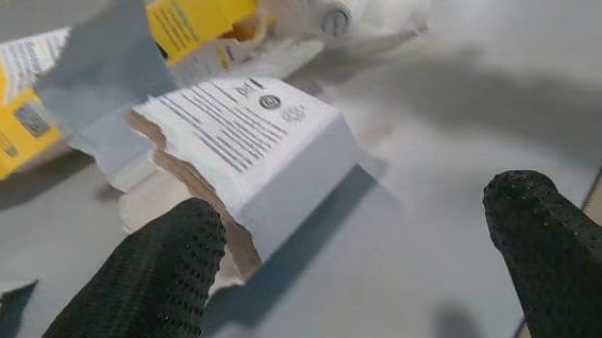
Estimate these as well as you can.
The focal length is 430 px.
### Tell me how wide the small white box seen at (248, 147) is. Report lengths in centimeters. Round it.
8 centimeters

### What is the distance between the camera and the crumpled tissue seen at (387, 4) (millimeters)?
308 millimeters

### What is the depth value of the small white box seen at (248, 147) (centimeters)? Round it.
18 centimeters

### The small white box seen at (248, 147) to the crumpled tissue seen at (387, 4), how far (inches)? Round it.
7 inches

